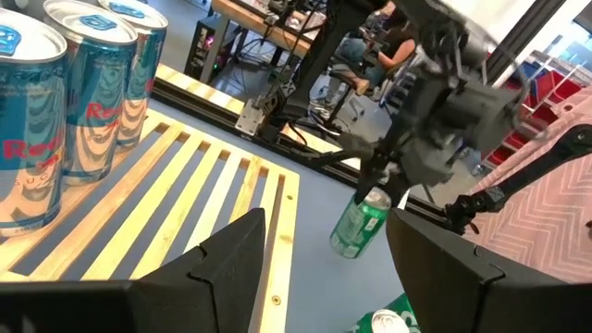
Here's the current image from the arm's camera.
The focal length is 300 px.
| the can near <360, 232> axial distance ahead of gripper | 32.5 centimeters |
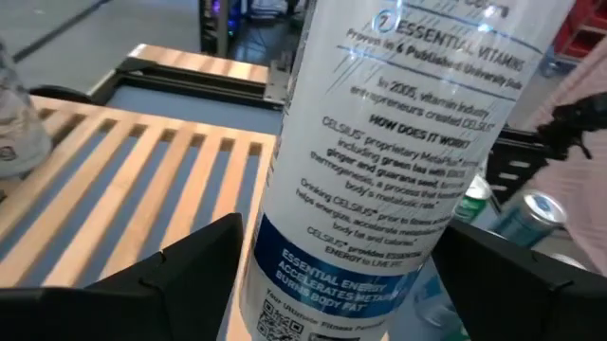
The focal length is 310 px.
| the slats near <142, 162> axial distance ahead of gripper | 13.8 centimeters |
